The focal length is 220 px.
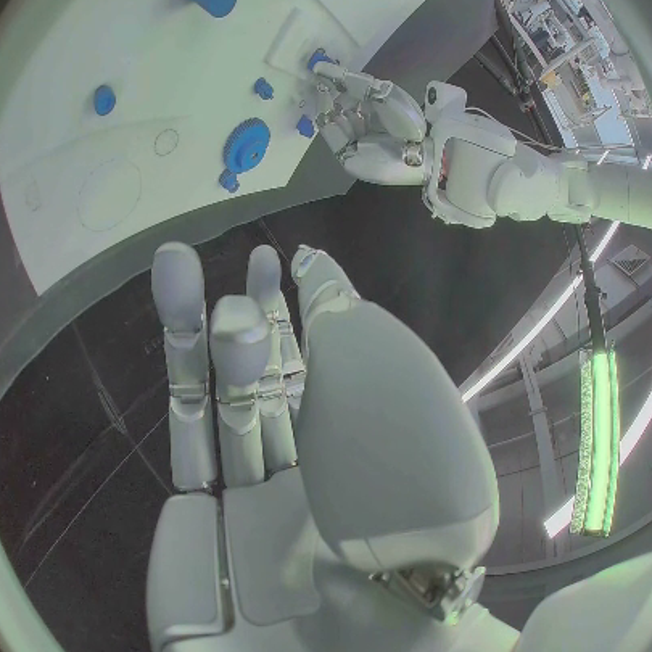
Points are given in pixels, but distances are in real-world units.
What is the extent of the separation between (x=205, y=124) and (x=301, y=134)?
151 millimetres

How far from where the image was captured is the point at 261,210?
39.8 cm

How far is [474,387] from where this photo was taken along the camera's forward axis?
205.7 centimetres

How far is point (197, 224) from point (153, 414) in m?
0.571

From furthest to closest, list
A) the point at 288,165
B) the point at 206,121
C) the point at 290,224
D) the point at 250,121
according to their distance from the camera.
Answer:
the point at 290,224
the point at 288,165
the point at 250,121
the point at 206,121

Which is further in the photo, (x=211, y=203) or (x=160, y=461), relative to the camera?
(x=160, y=461)

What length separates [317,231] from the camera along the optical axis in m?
0.957

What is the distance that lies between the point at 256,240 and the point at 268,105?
0.762 meters

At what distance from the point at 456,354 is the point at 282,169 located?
1.123 metres

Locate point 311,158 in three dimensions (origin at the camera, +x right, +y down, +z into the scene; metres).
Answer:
(-0.030, -0.261, 0.376)

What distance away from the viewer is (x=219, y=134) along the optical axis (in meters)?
0.182

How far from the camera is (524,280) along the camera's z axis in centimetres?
90.7

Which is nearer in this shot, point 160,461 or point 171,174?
point 171,174

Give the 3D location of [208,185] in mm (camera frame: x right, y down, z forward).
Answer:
(-148, -141, 230)

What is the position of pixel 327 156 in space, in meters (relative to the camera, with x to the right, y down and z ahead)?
(0.001, -0.293, 0.418)

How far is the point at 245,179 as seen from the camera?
28.2 cm

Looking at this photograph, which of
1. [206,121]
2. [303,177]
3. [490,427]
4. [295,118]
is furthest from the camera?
[490,427]

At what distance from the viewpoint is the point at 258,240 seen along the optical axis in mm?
917

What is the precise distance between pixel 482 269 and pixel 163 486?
1511mm

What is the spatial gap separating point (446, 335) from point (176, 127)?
3.922 feet

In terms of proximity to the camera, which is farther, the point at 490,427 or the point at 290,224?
the point at 490,427

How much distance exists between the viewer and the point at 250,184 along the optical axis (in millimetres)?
302

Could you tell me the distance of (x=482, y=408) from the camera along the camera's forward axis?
2.473 metres
